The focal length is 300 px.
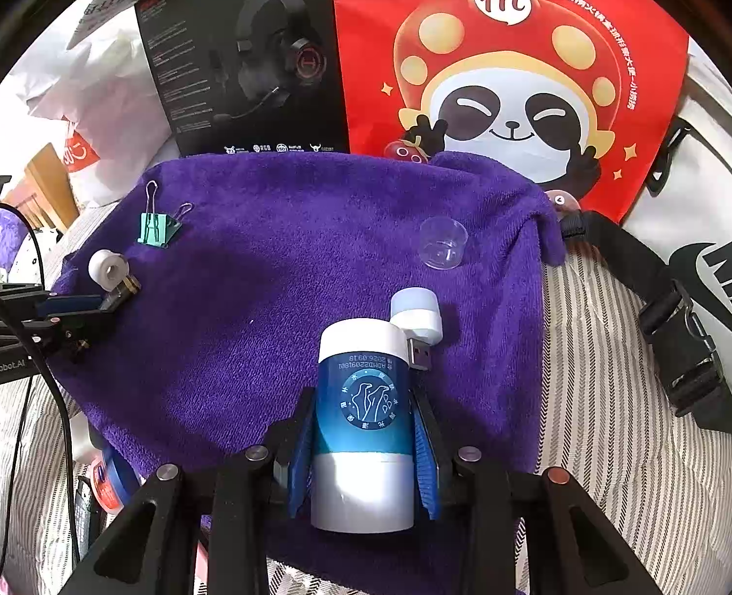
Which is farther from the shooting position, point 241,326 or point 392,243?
point 392,243

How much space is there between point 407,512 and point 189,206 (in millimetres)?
272

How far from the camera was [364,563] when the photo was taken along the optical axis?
3.09 inches

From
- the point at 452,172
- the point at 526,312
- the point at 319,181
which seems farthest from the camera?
the point at 319,181

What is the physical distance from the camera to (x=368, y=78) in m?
0.16

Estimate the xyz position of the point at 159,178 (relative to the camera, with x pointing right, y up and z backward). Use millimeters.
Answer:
(-201, 121, -227)

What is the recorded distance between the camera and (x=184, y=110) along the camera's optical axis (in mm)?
222

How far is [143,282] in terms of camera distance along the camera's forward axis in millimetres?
179

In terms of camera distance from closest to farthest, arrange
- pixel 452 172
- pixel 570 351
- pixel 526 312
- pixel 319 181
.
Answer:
pixel 526 312 → pixel 570 351 → pixel 452 172 → pixel 319 181

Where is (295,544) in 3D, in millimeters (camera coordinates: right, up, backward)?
(-26, -90, -81)

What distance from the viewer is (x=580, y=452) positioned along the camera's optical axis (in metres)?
0.10

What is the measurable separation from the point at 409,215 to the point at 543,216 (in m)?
0.08

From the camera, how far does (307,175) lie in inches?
7.85

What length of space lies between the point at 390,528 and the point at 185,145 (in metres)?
0.37

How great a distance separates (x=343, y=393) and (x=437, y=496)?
46mm

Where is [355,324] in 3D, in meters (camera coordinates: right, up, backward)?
(-0.004, -0.010, -0.109)

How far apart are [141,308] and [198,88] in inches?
8.20

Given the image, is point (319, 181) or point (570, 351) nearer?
point (570, 351)

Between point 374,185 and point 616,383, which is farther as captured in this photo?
point 374,185

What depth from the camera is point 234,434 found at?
11.8cm

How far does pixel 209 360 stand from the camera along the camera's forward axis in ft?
0.46

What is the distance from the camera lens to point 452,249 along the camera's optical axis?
0.555ft

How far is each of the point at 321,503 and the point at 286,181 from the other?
0.20m
